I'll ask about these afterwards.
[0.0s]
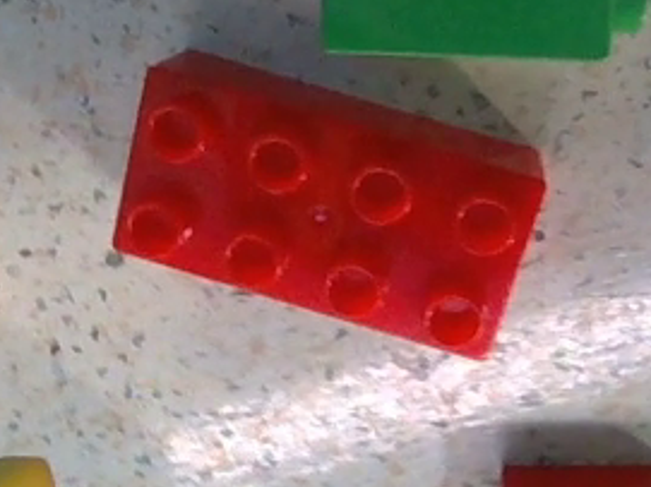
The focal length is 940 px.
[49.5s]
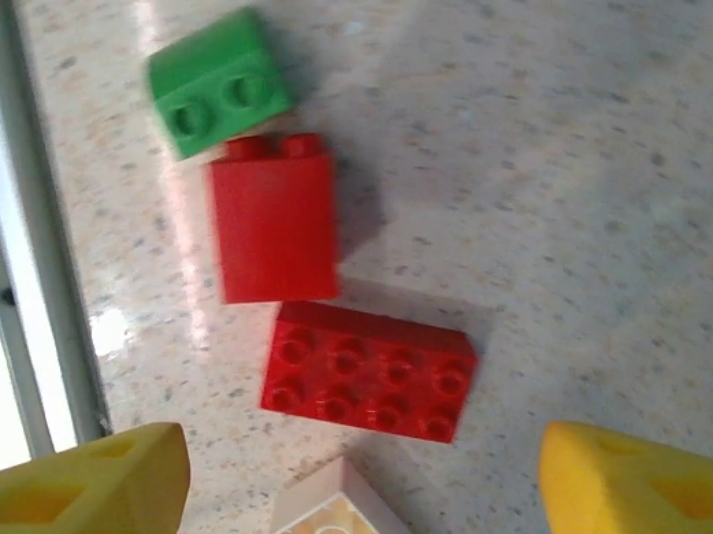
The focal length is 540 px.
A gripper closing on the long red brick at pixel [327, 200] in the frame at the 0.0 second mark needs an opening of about three centimetres.
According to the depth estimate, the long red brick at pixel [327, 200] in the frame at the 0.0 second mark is fourteen centimetres from the camera.
